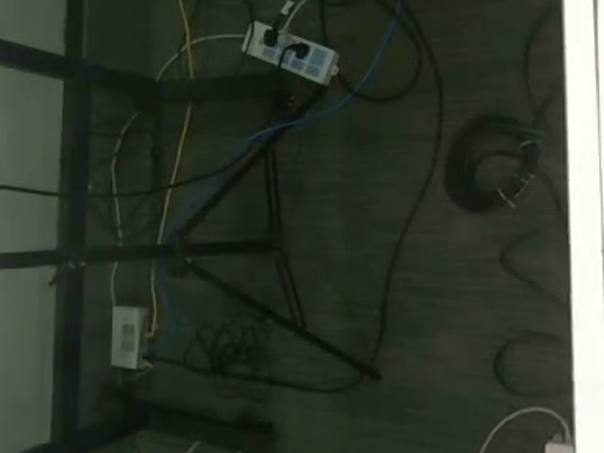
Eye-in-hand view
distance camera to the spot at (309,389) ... 111.6 cm
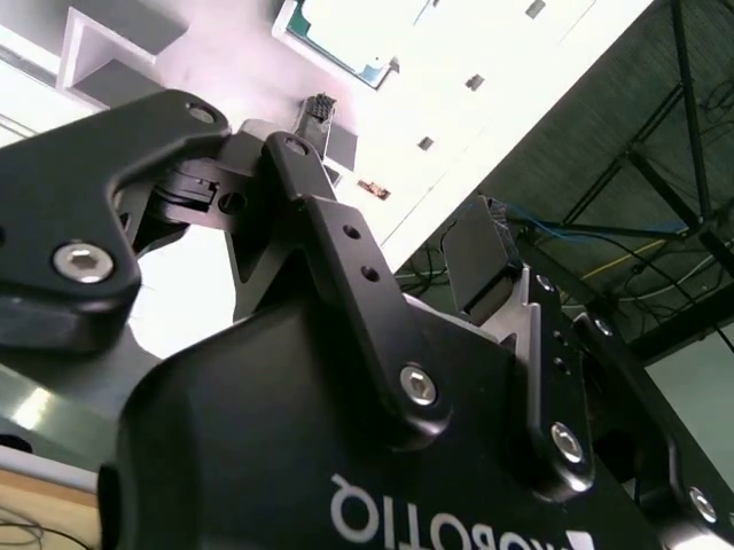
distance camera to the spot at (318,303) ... 8.5 cm
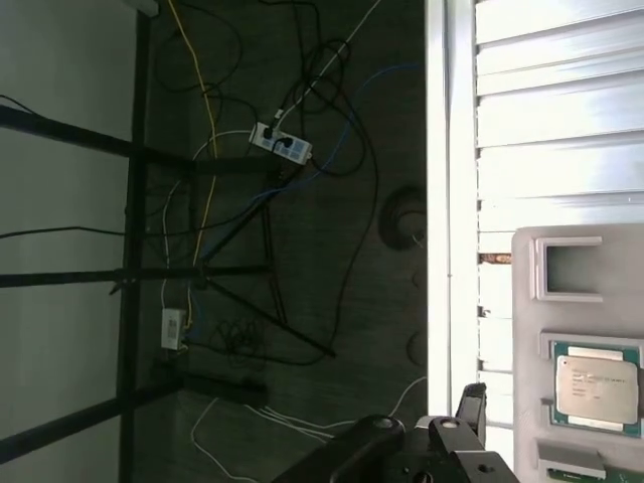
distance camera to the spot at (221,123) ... 123.0 cm
